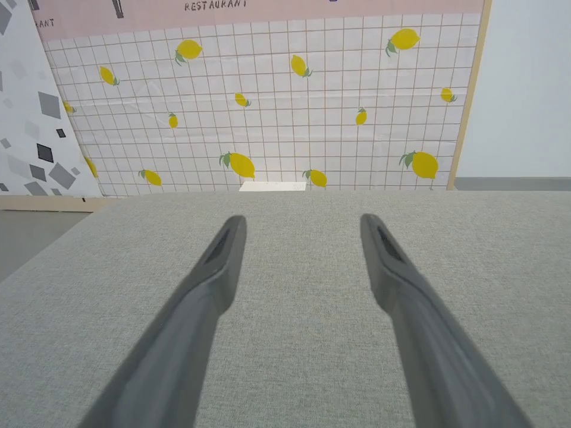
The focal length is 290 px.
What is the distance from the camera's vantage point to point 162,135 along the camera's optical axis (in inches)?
38.02

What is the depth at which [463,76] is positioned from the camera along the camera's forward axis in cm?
76.1

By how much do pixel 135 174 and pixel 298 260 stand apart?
0.969 meters

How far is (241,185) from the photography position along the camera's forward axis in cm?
103.3

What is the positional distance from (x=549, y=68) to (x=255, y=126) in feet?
3.178

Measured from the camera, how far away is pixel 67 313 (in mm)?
276

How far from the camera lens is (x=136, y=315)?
26.5cm

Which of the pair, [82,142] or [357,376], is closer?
[357,376]

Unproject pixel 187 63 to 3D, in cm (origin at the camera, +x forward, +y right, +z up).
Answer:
(83.3, -28.7, 44.0)

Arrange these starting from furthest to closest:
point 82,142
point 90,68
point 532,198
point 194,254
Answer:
point 82,142 > point 90,68 > point 532,198 > point 194,254

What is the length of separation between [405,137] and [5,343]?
0.933 metres

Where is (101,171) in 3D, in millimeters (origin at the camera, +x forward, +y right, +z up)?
(1079, -689, 160)

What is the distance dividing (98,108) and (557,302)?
46.66 inches

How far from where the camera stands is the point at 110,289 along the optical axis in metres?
0.298

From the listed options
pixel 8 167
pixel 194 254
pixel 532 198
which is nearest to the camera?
pixel 194 254

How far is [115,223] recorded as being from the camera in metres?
0.423

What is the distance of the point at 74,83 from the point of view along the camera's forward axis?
906 millimetres

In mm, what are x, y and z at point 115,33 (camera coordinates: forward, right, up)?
(810, -493, 522)

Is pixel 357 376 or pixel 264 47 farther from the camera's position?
pixel 264 47

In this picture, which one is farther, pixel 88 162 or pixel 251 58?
pixel 88 162

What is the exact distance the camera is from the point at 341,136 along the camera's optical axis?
35.08 inches

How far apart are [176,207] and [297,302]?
273 mm

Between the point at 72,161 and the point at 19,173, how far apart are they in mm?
293
